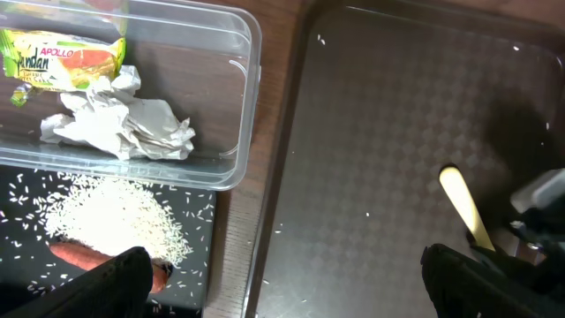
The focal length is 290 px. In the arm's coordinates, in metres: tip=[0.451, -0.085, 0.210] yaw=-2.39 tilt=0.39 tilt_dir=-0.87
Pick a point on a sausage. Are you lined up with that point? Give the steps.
Sausage: at (89, 257)
Where the gripper would land: (279, 177)
Gap right in the picture: about -0.206 m
Gap up in the picture: about -0.090 m
Picture right, in the arm's axes = (cos(yaw), sin(yaw)) = (cos(-2.39), sin(-2.39)) = (-0.731, -0.683)
Picture up, in the arm's axes = (-sin(yaw), cos(yaw)) = (0.683, -0.731)
Move = gap right * picture right + gap up * picture up = -0.206 * (-0.731, -0.683) + (-0.090) * (0.683, -0.731) = (0.089, 0.206) m
New position = tip + move = (0.451, -0.085) + (0.089, 0.206) = (0.540, 0.121) m
Distance to move = sqrt(0.089^2 + 0.206^2) = 0.224 m
Lined up (within 0.02 m)? 0.224 >= 0.02, so no
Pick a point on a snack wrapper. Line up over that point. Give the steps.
Snack wrapper: at (66, 62)
Where the gripper would land: (279, 177)
Gap right in the picture: about -0.211 m
Gap up in the picture: about 0.114 m
Picture right, in the arm's axes = (cos(yaw), sin(yaw)) = (cos(-2.39), sin(-2.39)) = (-0.731, -0.683)
Picture up, in the arm's axes = (-sin(yaw), cos(yaw)) = (0.683, -0.731)
Move = gap right * picture right + gap up * picture up = -0.211 * (-0.731, -0.683) + 0.114 * (0.683, -0.731) = (0.232, 0.061) m
New position = tip + move = (0.451, -0.085) + (0.232, 0.061) = (0.683, -0.024) m
Distance to move = sqrt(0.232^2 + 0.061^2) = 0.240 m
Lined up to begin with (within 0.02 m)? 0.240 >= 0.02, so no
